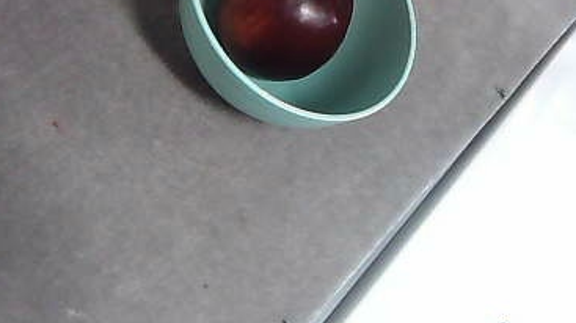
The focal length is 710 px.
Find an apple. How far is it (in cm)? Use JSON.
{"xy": [286, 10], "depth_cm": 31.7}
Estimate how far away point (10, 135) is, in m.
0.300
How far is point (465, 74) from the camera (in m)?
0.447
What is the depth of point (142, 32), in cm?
34.3
